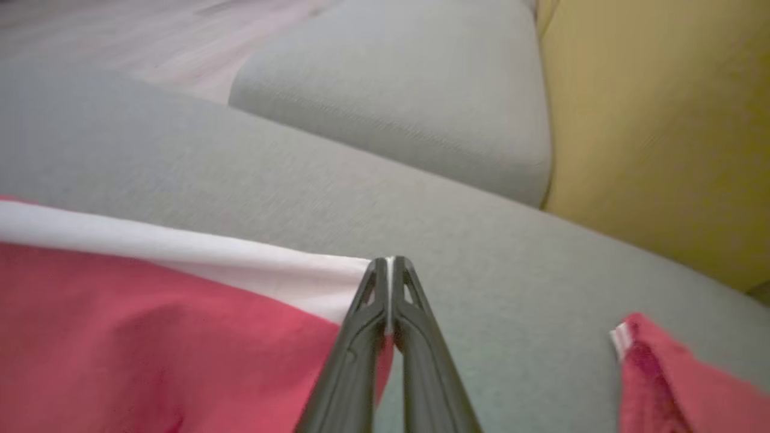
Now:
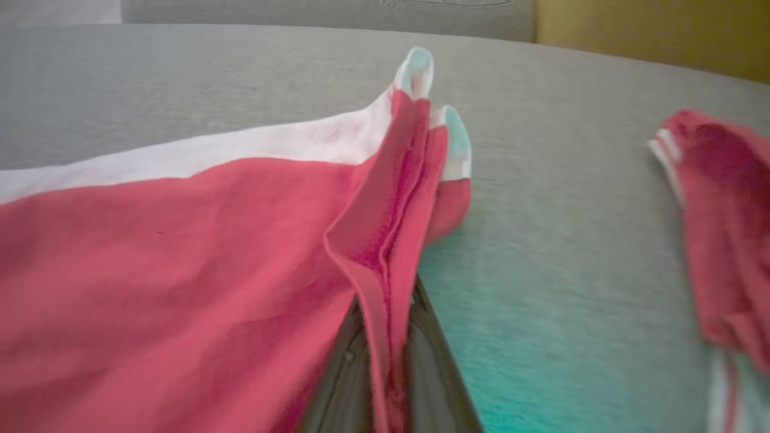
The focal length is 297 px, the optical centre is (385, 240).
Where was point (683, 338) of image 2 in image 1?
out of view
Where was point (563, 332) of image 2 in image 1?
out of view
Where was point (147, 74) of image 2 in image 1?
[249, 152]
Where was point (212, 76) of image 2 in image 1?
[300, 171]
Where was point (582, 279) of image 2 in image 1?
[527, 404]
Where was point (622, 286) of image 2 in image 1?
[551, 415]
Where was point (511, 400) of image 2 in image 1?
out of view
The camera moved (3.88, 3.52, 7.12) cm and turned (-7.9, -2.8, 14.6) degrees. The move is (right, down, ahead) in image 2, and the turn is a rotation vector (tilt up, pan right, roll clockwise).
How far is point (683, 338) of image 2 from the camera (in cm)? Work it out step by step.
Same point in image 1: out of view, so can't triangulate
Depth by eye ≈ 10.8 cm
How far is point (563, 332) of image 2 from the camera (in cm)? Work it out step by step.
Same point in image 1: out of view, so can't triangulate
Depth by eye ≈ 11.1 cm
